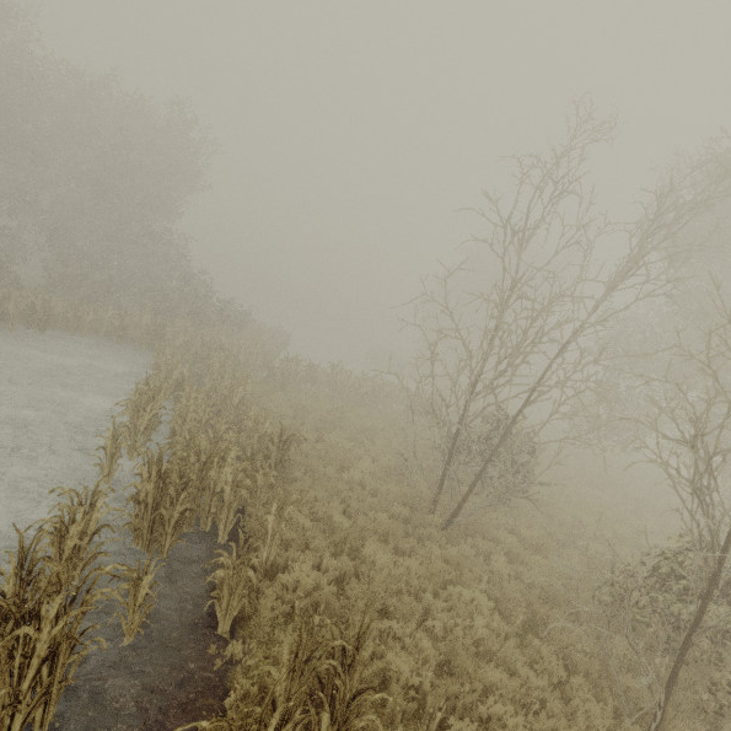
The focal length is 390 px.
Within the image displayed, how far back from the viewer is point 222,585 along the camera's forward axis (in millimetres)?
6180

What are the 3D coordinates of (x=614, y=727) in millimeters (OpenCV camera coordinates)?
(3704, 5379, 5846)

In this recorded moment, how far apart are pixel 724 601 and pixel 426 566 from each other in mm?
5246

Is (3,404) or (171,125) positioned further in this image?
(171,125)

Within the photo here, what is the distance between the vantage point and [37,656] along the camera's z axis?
386 cm

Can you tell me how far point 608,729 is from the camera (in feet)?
19.3

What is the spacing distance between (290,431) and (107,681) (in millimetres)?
8772

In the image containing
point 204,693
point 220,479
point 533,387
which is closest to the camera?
point 204,693

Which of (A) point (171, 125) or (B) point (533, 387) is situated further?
(A) point (171, 125)

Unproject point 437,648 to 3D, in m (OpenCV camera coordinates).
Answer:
(1.16, 4.51, 6.31)

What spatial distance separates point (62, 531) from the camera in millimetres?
5503

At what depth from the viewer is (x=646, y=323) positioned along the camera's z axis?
23.0 m

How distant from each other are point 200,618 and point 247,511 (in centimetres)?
274

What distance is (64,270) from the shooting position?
1050 inches

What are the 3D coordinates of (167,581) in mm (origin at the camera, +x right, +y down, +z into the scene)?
(-3222, 3530, 6490)

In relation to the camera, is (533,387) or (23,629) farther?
(533,387)

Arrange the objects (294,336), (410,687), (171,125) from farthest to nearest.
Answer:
(294,336)
(171,125)
(410,687)

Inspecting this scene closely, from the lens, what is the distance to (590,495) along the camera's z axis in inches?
652

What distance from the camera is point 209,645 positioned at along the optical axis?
18.3 ft

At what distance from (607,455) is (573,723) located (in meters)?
24.5

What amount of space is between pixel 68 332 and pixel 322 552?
1929 centimetres
